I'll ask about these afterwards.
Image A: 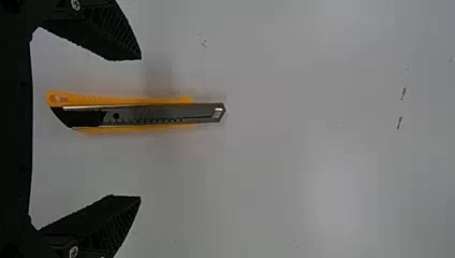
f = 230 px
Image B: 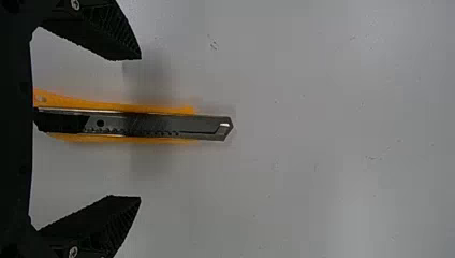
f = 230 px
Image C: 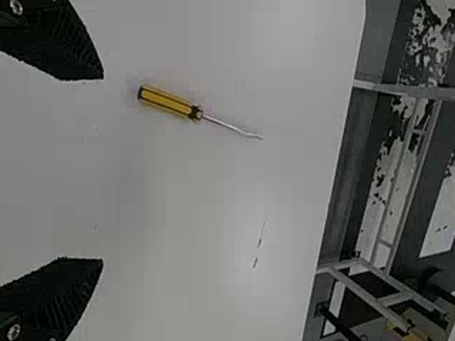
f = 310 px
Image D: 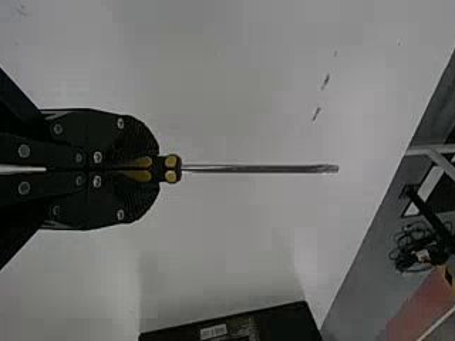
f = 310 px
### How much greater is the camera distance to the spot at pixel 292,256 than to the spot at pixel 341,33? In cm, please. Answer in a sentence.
Subtracting the depth of the spot at pixel 341,33 from that of the spot at pixel 292,256 gives 23.2cm.

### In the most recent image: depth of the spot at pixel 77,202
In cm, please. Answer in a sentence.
The distance between the lens and the spot at pixel 77,202 is 13.4cm.

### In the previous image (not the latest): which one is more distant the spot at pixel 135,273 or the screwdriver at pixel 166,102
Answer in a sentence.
For the spot at pixel 135,273 versus the screwdriver at pixel 166,102, the deeper object is the spot at pixel 135,273.

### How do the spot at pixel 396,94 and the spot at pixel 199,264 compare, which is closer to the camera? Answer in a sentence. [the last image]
Looking at the spot at pixel 396,94 and the spot at pixel 199,264, what sits nearer the lens is the spot at pixel 396,94.

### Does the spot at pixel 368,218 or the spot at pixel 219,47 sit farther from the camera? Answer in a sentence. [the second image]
Of the two, the spot at pixel 368,218 and the spot at pixel 219,47, the farther is the spot at pixel 368,218.

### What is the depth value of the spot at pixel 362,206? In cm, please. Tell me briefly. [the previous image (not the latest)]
The spot at pixel 362,206 is at a depth of 179.8cm.

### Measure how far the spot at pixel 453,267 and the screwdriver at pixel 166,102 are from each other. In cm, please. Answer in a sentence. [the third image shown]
Going straight from the spot at pixel 453,267 to the screwdriver at pixel 166,102 covers 310.1cm.

